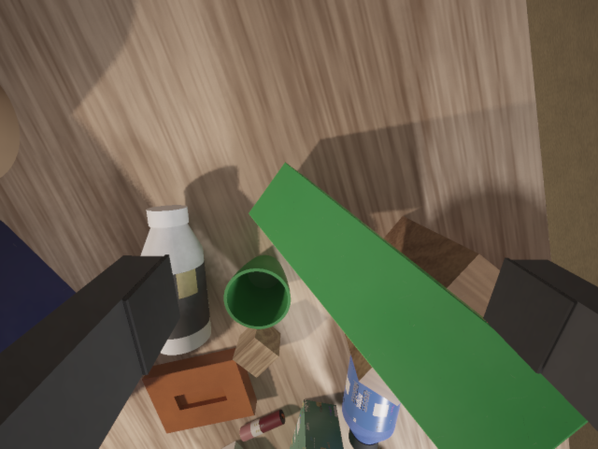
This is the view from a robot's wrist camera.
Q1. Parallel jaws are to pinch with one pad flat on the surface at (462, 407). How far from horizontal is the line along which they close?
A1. 42 degrees

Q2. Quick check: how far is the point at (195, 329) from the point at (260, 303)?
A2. 5.8cm

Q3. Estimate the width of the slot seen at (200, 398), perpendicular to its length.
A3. 1.8cm

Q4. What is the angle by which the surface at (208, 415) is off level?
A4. 0 degrees

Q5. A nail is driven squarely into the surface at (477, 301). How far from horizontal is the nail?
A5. 90 degrees

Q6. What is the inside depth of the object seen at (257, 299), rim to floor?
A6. 4.9cm

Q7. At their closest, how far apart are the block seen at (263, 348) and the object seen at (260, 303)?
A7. 2.4cm

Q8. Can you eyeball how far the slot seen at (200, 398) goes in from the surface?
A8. 0.6cm

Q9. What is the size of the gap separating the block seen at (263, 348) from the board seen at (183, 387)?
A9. 1.1cm

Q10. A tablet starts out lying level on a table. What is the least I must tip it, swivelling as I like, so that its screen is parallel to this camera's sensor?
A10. 14 degrees

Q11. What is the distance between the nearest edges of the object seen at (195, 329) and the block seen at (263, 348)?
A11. 2.8cm

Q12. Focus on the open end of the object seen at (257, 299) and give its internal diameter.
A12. 4.7cm

